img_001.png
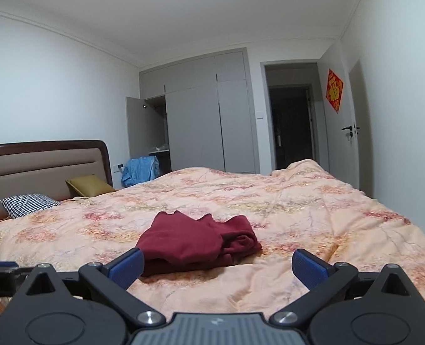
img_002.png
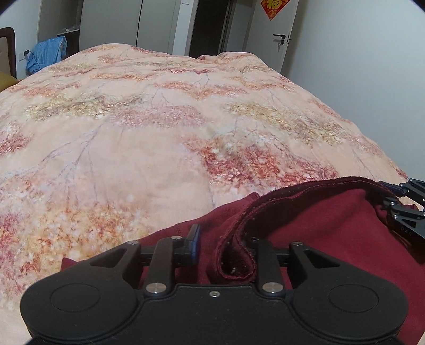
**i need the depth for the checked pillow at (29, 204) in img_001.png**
Maybe 120 centimetres.

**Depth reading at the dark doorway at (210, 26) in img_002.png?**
It's roughly 316 centimetres from the lens.

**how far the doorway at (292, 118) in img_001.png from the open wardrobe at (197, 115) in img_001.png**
Roughly 219 centimetres.

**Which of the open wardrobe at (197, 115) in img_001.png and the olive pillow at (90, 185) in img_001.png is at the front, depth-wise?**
I'd say the olive pillow.

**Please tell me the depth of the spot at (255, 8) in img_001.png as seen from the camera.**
237 centimetres.

